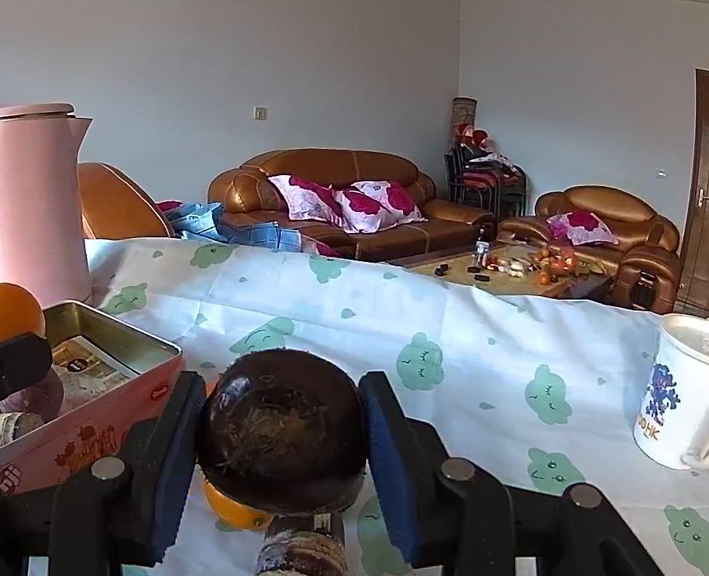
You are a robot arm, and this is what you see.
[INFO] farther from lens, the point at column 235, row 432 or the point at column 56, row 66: point at column 56, row 66
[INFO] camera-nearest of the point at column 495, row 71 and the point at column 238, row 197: point at column 238, row 197
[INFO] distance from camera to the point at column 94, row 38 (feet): 6
